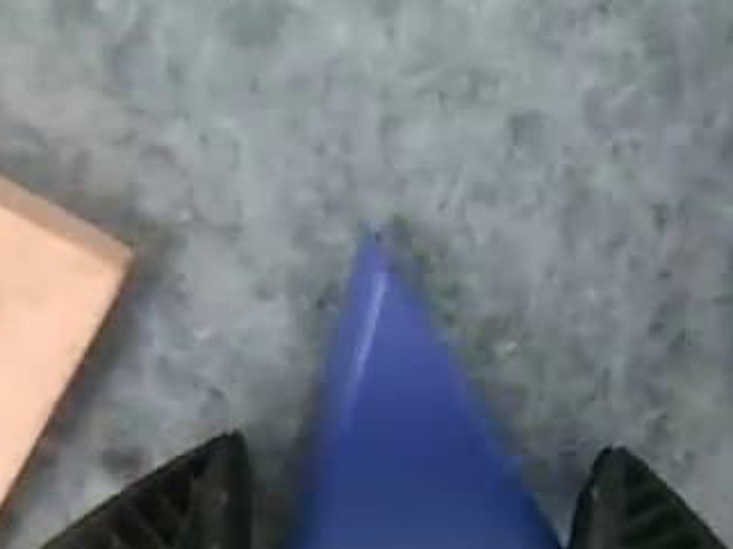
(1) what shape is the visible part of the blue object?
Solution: Triangular, tapering to a point
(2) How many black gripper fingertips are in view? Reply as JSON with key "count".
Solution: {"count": 2}
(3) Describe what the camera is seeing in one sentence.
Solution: A glossy blue pointed object sits between two black ridged gripper fingers over a mottled grey surface, with the corner of a pale wood-coloured piece at the left edge.
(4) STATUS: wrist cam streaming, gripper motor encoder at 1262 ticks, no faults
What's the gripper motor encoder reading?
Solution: 1262 ticks
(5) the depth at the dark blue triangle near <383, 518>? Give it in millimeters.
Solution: 121
